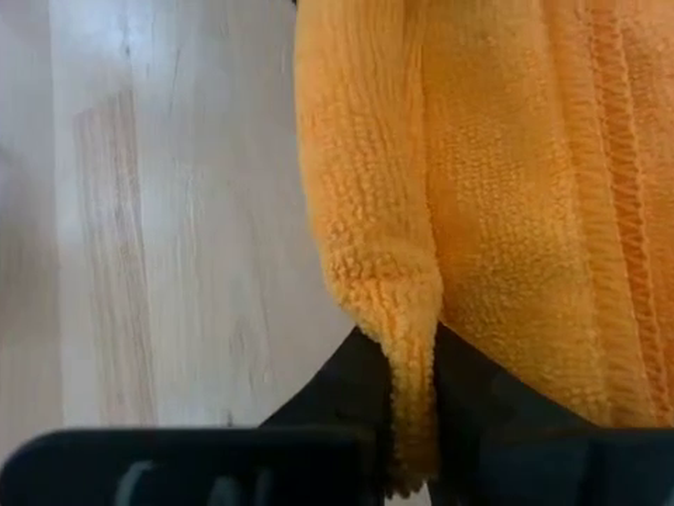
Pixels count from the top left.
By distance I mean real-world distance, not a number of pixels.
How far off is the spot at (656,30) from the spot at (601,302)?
The vector from the spot at (601,302) to the spot at (656,30) has a length of 5.5 centimetres.
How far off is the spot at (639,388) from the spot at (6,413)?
The vector from the spot at (6,413) to the spot at (639,388) has a length of 20.6 centimetres.
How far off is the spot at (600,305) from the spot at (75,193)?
The vector from the spot at (75,193) to the spot at (600,305) has a length of 17.1 centimetres.
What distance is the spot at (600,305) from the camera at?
The photo places the spot at (600,305) at a depth of 8.1 centimetres.
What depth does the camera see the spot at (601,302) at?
The distance from the camera to the spot at (601,302) is 8.1 centimetres.
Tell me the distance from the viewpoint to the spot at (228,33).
The depth of the spot at (228,33) is 14.2 centimetres.
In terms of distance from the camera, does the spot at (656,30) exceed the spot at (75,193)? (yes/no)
no
